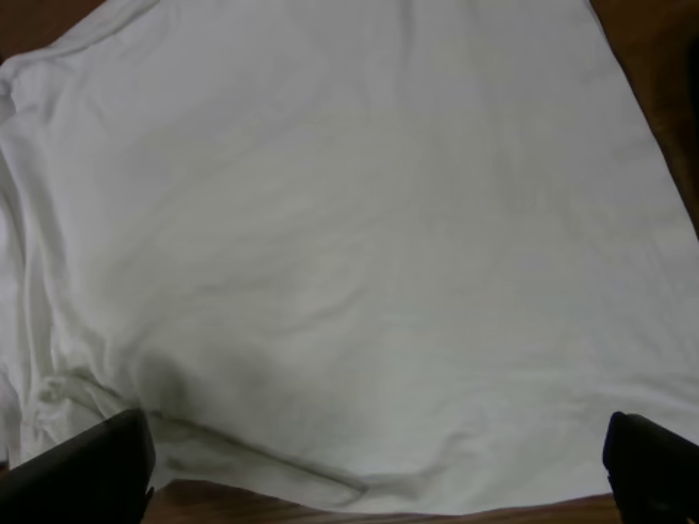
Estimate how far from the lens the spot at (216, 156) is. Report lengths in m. 0.37 m
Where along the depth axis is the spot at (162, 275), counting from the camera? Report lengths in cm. 42 cm
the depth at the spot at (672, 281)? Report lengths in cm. 25 cm
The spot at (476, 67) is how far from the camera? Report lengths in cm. 28 cm
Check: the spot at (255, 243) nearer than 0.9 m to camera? yes
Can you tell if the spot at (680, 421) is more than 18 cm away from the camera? yes
